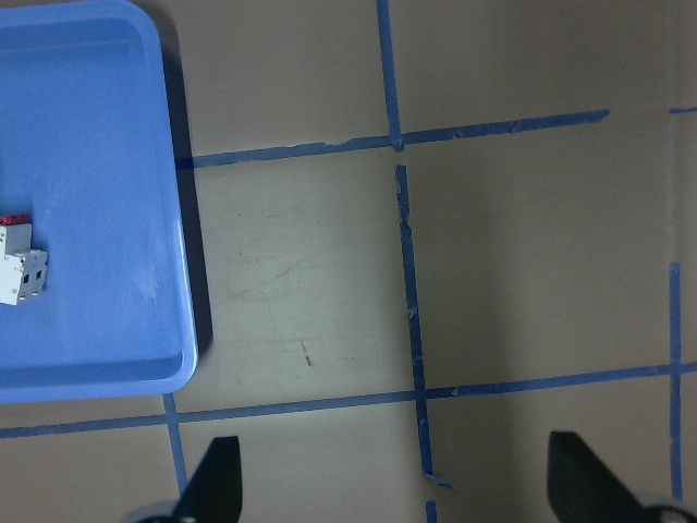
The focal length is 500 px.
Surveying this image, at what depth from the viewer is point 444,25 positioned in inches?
16.71

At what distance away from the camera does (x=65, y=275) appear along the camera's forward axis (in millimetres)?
464

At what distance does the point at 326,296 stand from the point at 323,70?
199 millimetres

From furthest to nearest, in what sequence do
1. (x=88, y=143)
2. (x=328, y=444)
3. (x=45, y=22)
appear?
(x=328, y=444) → (x=88, y=143) → (x=45, y=22)

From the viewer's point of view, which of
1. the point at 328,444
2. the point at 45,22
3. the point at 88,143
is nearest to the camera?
the point at 45,22

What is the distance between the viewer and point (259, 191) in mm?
450

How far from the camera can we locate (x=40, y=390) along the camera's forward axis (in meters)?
0.46

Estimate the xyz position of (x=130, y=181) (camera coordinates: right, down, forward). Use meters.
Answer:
(-0.197, -0.073, 0.450)

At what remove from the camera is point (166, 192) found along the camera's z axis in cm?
42.2

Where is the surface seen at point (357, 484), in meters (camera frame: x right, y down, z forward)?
(0.006, 0.217, 0.496)

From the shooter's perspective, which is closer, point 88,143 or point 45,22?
point 45,22

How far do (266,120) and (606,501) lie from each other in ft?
1.30

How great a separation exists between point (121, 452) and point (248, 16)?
0.42 metres

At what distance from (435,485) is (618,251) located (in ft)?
0.92

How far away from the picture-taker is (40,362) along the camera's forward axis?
0.48 m

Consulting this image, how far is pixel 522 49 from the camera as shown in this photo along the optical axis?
0.43m

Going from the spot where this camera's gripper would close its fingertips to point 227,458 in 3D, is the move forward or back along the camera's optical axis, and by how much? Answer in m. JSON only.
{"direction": "back", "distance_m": 0.028}

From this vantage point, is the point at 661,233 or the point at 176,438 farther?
the point at 176,438

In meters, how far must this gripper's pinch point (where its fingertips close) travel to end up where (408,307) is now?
0.31

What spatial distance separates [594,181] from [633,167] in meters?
0.04

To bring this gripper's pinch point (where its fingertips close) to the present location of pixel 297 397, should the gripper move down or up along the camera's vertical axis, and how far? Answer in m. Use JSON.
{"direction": "down", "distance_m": 0.070}

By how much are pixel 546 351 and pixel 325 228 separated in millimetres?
235

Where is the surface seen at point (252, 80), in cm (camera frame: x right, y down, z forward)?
(-8.5, -15.8, 43.4)

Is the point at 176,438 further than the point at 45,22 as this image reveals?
Yes

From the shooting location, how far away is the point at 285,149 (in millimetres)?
443

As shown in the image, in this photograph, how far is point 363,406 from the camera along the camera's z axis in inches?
19.00

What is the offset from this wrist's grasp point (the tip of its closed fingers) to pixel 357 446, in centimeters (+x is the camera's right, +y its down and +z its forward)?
(-0.6, 11.9, 32.9)
